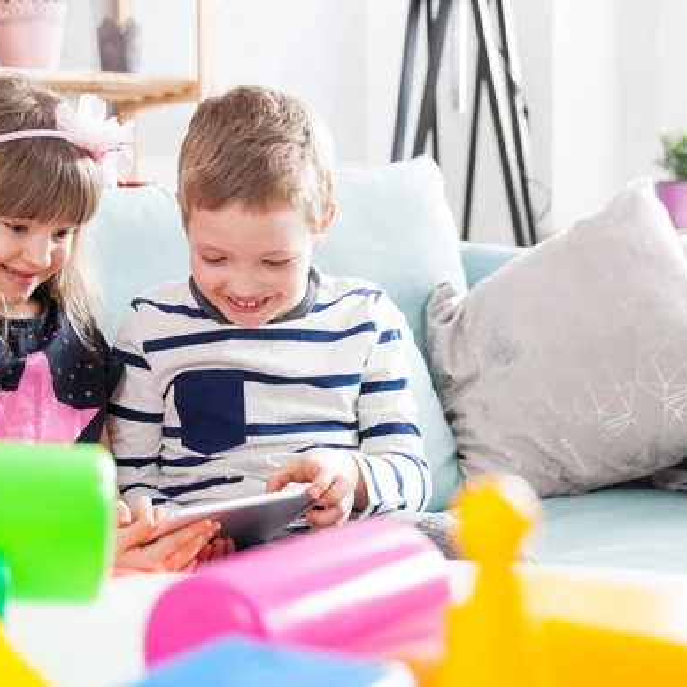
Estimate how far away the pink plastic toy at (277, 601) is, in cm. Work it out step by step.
Edge pixels: (156, 599), (449, 584)
True span: about 11.2 cm
Span in the image = sqrt((449 - 156)^2 + (599 - 584)^2) = 293 px
Focal length: about 1230 px
Depth = focal length * true span / span in the image = 1230 * 11.2 / 293 = 47.0 cm
